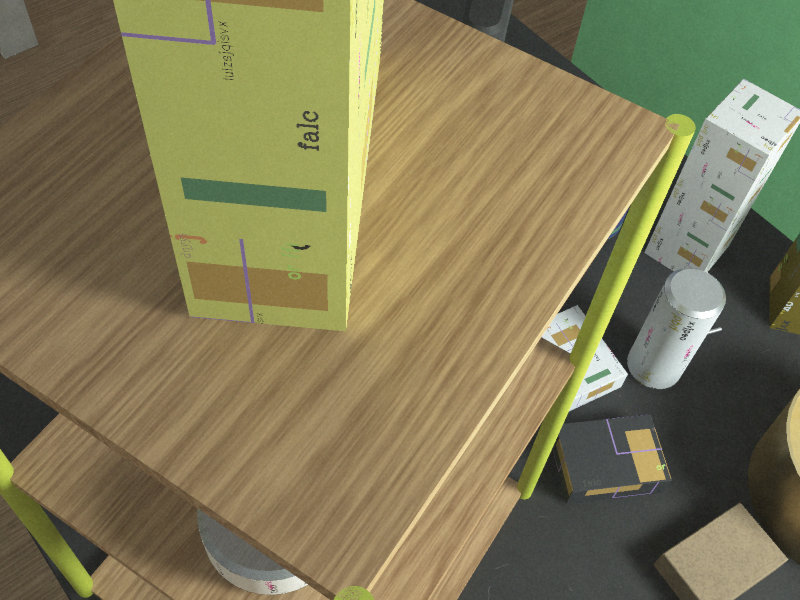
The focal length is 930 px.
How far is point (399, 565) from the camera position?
553mm

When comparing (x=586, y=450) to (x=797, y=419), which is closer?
(x=586, y=450)

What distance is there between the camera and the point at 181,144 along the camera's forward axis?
0.292m

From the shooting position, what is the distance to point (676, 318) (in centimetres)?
80.3

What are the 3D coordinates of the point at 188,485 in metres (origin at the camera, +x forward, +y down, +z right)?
(0.337, 0.067, -0.076)

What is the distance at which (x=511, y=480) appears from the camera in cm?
82.9

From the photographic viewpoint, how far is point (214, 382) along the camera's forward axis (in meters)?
0.361

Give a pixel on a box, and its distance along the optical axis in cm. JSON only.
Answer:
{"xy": [722, 177], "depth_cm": 85.7}

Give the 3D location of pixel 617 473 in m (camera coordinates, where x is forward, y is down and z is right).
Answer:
(0.818, 0.152, 0.190)

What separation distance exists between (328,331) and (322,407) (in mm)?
34

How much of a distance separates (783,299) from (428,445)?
68.3 centimetres

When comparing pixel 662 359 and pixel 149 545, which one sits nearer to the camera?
pixel 149 545

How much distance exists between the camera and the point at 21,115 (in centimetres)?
43.2

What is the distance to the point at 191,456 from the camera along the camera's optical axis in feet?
1.126

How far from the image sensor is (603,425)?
0.843 meters

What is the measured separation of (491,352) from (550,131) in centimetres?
12.9

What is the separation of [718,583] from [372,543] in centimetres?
53.6

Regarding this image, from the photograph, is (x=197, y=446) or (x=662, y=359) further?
(x=662, y=359)
